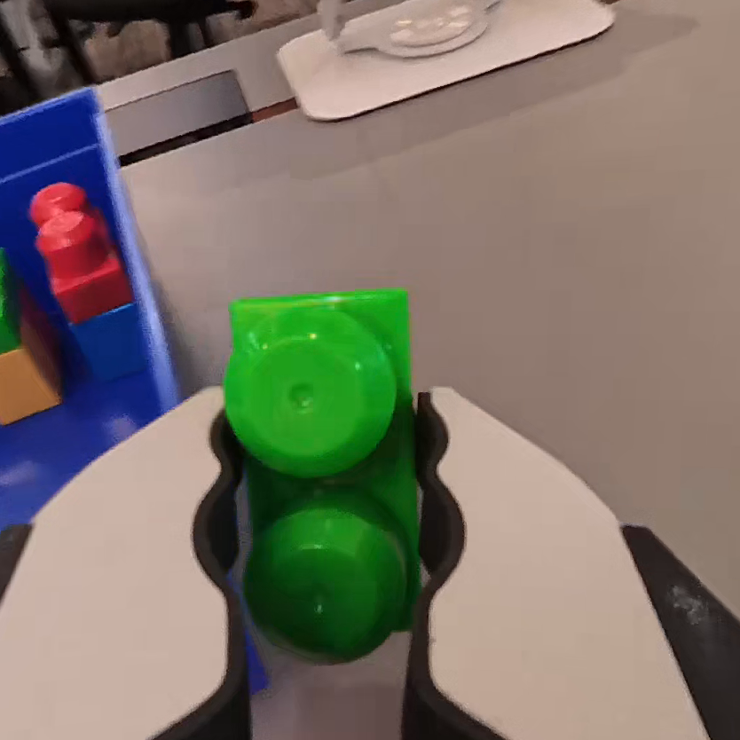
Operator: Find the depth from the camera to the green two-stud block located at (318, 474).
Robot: 0.109 m
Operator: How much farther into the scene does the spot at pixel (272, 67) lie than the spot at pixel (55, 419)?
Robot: 0.268 m
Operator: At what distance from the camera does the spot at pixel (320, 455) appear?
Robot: 0.106 m
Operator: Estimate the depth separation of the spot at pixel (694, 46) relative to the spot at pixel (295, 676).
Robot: 0.268 m
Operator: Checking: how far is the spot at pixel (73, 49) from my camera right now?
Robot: 2.393 m
